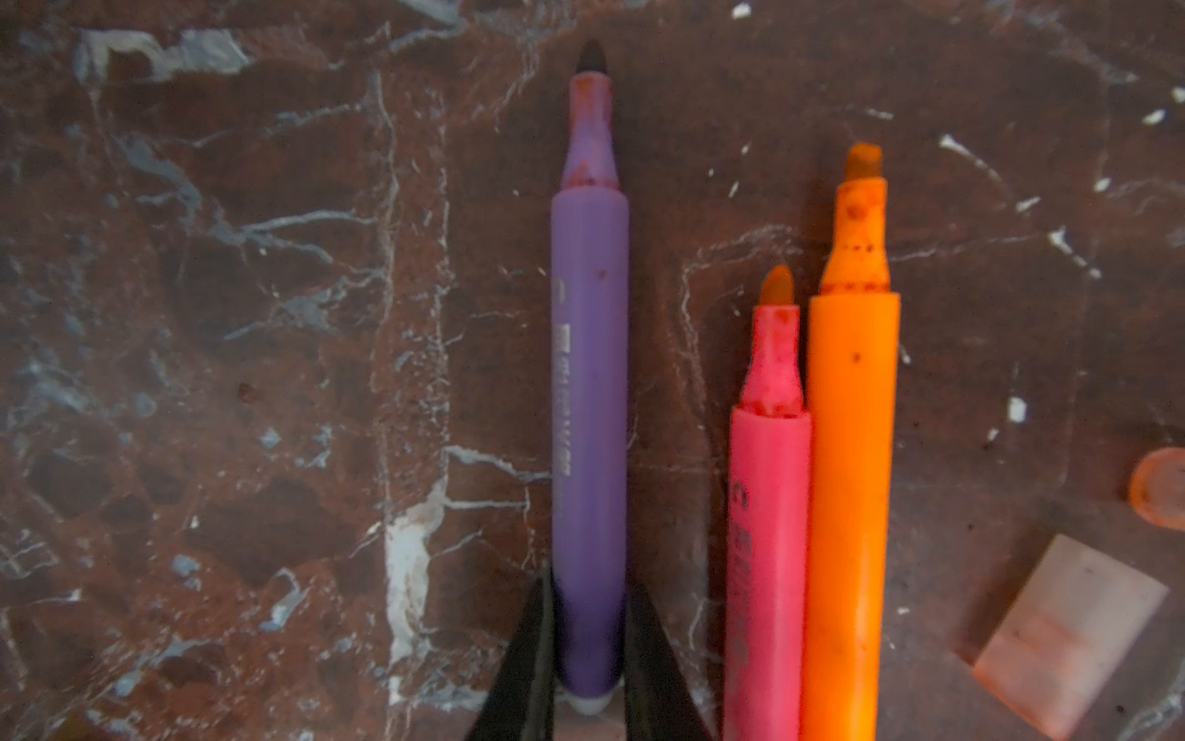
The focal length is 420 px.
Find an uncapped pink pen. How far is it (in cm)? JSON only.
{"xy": [765, 545], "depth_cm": 8.2}
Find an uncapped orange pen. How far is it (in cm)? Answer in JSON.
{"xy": [850, 482], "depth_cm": 8.0}
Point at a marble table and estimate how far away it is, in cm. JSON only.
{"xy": [258, 321], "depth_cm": 9.2}
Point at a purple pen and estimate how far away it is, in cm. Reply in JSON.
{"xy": [590, 384], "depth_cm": 7.7}
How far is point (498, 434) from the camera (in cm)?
9.4
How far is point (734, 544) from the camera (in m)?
0.086
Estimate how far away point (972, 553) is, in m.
0.094
